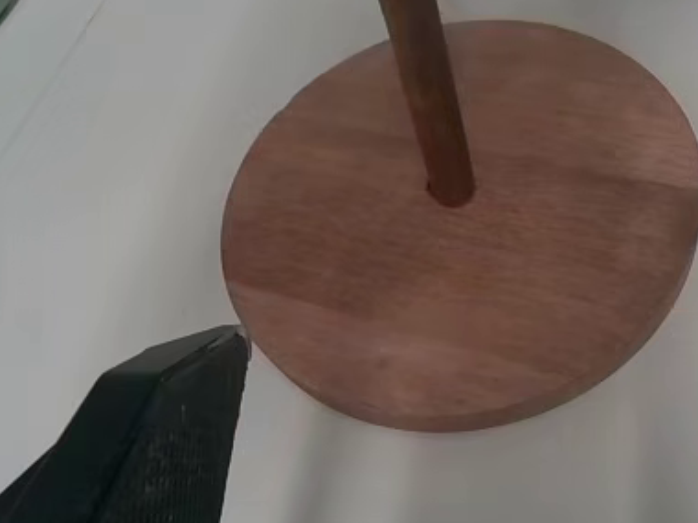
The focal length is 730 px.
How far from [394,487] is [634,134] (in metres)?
0.122

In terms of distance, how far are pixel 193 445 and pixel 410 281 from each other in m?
0.126

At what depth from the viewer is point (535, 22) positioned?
0.243 meters

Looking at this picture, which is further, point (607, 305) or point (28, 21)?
point (28, 21)

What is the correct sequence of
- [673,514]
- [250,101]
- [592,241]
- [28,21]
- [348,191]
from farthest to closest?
[28,21], [250,101], [348,191], [592,241], [673,514]

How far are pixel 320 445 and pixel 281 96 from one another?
0.139m

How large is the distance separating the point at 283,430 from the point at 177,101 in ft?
0.503

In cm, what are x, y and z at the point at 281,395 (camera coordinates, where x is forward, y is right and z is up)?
(21.0, -1.9, -3.8)

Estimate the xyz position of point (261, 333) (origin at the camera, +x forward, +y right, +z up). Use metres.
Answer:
(0.214, -0.025, -0.021)

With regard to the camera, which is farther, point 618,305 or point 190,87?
point 190,87

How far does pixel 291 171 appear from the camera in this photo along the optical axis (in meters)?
0.243

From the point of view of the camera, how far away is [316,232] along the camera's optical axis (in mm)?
226

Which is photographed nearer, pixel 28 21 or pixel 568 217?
pixel 568 217

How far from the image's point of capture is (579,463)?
0.172 m

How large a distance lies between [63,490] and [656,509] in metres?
0.140

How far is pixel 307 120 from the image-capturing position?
0.253m

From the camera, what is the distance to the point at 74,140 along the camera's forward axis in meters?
0.308

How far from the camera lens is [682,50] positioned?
0.748 feet

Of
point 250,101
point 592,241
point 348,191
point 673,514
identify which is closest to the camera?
point 673,514

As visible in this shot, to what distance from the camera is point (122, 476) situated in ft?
0.223

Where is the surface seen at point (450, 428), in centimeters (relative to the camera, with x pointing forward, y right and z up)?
(18.5, 2.6, -4.3)

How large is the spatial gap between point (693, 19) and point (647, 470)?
0.156 metres

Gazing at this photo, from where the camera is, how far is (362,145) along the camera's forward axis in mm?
238
